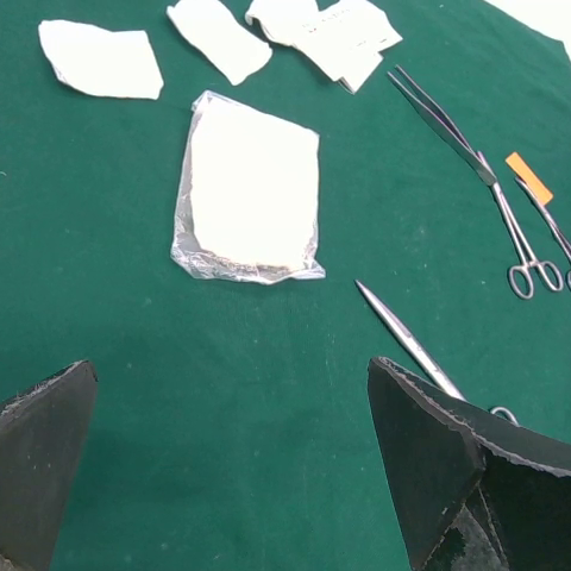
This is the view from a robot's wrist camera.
Estimate the straight-line distance from the gripper tips to the scissors at (394, 324). -> Roughly 183 mm
please estimate depth for the orange tag at (515, 161) -> Roughly 443 mm
What's the lateral misalignment of the orange tag at (515, 161) relative to the jaws? -> Right 259 mm
